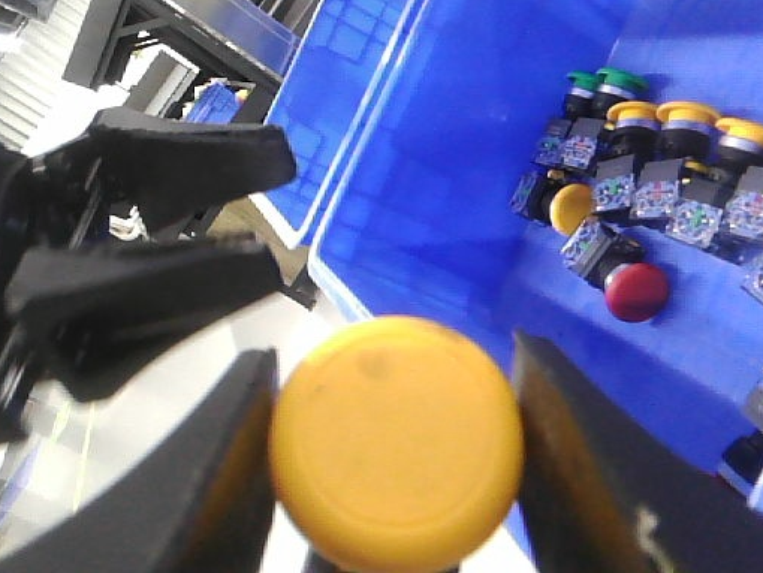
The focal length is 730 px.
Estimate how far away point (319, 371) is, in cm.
10.7
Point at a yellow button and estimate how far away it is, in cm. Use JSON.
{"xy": [397, 431], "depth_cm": 10.3}
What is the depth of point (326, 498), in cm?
9.8
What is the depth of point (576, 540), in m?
0.083
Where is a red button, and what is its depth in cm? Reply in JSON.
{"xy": [636, 295], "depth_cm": 42.8}
